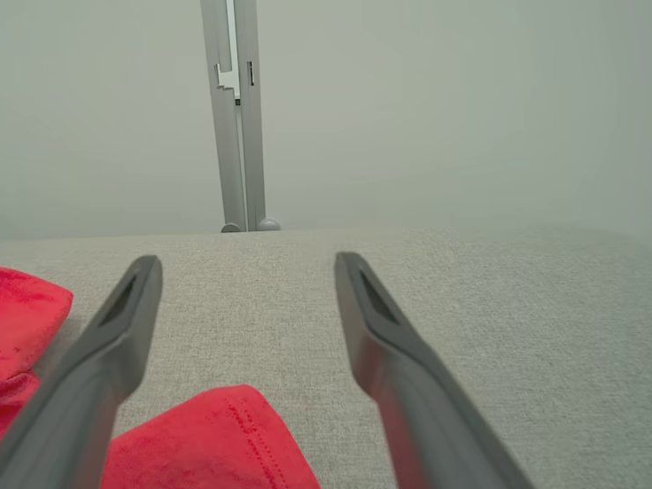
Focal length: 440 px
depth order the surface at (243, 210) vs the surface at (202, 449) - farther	the surface at (243, 210)
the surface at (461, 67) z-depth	67.1 cm
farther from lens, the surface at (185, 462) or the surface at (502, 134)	the surface at (502, 134)
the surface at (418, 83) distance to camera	67.6 cm
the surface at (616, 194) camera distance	78.2 cm
